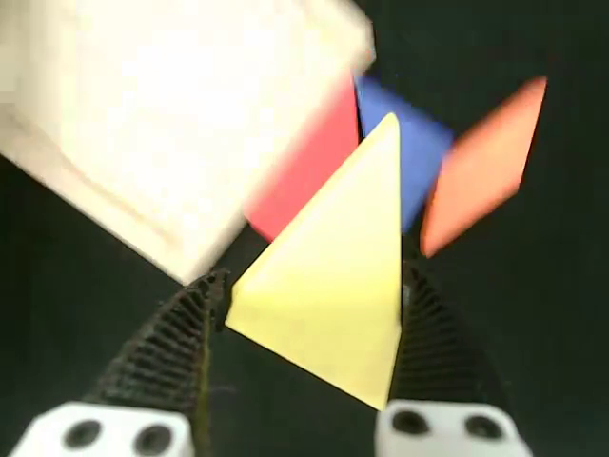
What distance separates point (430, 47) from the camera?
~0.179 metres
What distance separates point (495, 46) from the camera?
~0.181 metres
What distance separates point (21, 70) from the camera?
~0.166 metres
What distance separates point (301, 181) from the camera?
~0.188 metres
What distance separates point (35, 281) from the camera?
~0.189 metres
